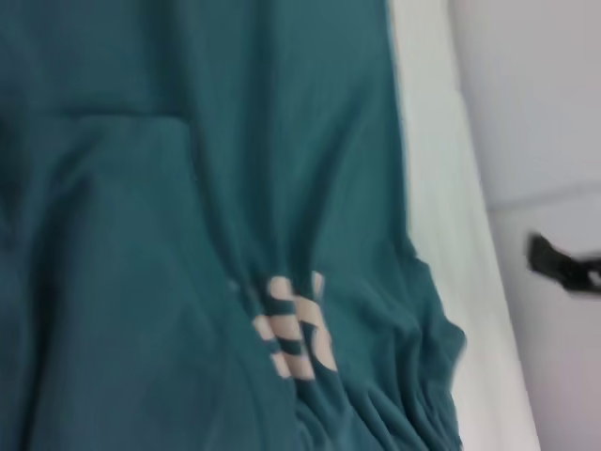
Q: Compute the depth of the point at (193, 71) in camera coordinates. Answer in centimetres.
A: Around 27.0cm.
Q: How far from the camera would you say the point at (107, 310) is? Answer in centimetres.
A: Its depth is about 19.7cm.
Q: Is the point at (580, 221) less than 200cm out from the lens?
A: Yes
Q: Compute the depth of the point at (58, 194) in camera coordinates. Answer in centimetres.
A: It's 19.8cm away.
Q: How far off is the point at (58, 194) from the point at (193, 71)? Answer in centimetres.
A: 10.1cm or so.
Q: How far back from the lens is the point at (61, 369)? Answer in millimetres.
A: 179mm from the camera.
